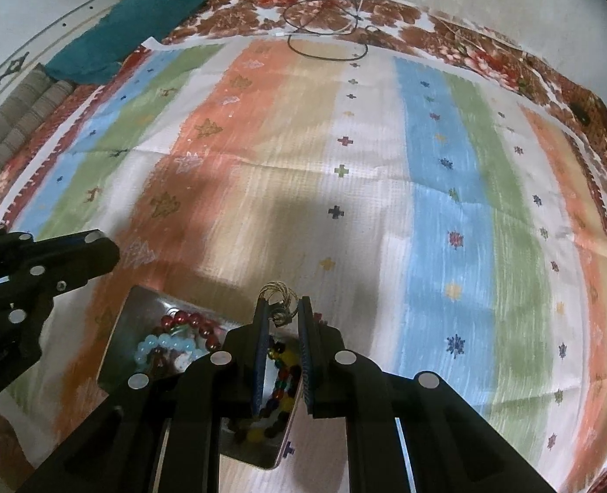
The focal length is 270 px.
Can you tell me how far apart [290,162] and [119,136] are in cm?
30.1

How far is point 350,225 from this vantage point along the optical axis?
0.889 feet

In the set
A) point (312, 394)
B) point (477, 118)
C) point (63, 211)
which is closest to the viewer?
point (312, 394)

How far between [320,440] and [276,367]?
75 mm

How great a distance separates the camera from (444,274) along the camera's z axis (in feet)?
0.812

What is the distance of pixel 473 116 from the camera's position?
38.1cm

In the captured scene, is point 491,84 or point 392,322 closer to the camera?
point 392,322

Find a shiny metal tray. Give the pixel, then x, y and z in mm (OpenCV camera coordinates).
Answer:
(122, 333), at (-137, 68, 165)

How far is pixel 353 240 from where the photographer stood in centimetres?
26.3

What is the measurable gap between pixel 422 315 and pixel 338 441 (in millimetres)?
135

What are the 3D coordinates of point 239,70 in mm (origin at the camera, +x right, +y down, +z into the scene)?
(-114, -326, 412)

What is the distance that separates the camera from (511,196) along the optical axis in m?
0.299

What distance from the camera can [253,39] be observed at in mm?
484

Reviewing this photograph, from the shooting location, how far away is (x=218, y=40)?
50.1 cm

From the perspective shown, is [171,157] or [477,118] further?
[477,118]

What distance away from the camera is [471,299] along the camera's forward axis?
236mm

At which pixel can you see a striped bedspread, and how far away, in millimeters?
(432, 202), 281 millimeters

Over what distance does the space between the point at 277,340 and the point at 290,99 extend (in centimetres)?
34.3

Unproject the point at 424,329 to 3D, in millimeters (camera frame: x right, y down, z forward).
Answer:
(112, 76, 222)
